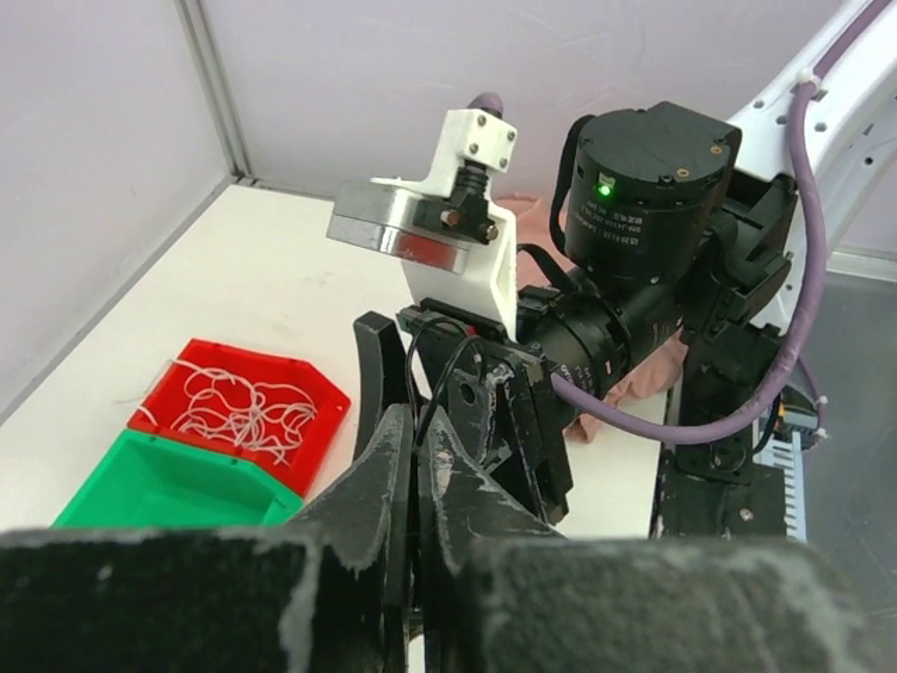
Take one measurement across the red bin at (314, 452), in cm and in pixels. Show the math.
Real span ≈ 18.5 cm
Edges: (164, 374), (331, 439)
Apparent span = √((331 − 164)² + (439 − 374)²) = 179 px
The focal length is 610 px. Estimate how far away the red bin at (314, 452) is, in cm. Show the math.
Distance from the camera = focal length × real span ÷ apparent span = 610 × 18.5 ÷ 179 = 63.0 cm
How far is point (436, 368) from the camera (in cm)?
24.4
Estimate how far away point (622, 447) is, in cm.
61.9
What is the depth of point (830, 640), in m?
0.030
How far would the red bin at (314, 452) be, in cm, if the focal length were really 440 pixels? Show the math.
Distance from the camera = focal length × real span ÷ apparent span = 440 × 18.5 ÷ 179 = 45.5 cm
